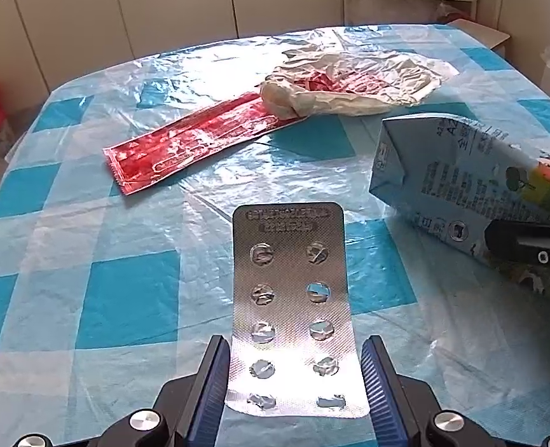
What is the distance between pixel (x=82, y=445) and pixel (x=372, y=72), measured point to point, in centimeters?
33.0 cm
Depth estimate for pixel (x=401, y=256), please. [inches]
7.4 in
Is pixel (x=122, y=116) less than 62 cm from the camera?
Yes
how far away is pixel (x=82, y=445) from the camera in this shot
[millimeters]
70 mm
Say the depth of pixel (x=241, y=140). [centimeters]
26.9 cm
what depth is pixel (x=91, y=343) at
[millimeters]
170 mm
